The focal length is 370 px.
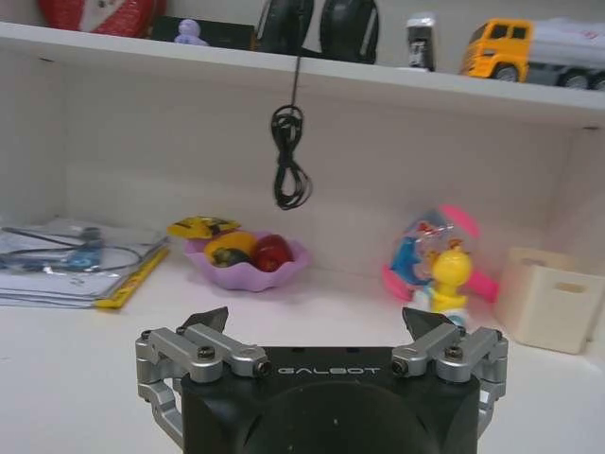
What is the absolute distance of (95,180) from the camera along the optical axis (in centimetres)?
76.4

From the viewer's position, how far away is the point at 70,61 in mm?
631

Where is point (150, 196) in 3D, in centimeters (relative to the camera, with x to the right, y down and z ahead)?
(-30.4, -6.8, 75.8)

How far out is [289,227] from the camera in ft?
2.417

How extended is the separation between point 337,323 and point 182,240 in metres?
0.393

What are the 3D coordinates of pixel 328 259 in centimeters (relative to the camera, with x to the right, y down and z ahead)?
(6.0, 6.0, 74.2)

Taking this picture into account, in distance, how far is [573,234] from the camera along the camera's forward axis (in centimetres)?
59.6

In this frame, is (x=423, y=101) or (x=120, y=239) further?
(x=120, y=239)

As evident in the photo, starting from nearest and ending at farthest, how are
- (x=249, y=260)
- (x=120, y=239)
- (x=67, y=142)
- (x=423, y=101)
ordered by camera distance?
(x=423, y=101)
(x=249, y=260)
(x=120, y=239)
(x=67, y=142)

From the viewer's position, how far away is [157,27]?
1.921 ft

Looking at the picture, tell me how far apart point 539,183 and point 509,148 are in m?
0.087

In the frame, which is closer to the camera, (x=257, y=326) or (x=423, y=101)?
(x=257, y=326)

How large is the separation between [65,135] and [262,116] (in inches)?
16.23

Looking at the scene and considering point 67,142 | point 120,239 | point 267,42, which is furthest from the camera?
point 67,142

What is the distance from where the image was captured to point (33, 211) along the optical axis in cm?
70.0

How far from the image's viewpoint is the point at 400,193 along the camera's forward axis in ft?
2.279

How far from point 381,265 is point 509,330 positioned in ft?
0.809

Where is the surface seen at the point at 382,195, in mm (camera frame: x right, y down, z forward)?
(158, -65, 700)

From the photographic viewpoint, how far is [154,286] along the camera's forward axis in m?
0.560

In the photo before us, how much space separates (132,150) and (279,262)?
0.386m

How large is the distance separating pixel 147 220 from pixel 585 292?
0.764m

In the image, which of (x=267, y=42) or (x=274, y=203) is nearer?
(x=267, y=42)

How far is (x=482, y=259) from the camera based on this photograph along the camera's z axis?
705mm
